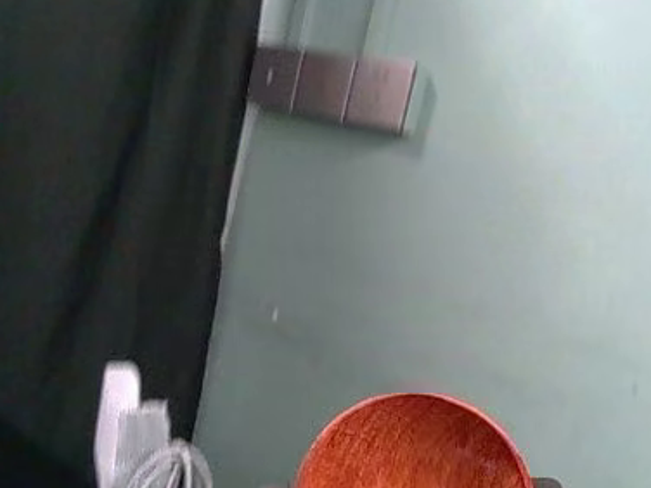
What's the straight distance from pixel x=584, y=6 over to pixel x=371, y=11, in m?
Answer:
Best guess: 0.283m.
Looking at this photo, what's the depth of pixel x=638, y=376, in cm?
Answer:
Roughly 73.3cm from the viewpoint.
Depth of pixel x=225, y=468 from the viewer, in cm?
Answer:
105.0cm, roughly.
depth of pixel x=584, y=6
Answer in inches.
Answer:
Estimated at 30.4in.
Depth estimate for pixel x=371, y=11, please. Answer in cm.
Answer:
That's 92.3cm.
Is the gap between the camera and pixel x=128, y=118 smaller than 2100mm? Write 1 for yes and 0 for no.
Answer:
1
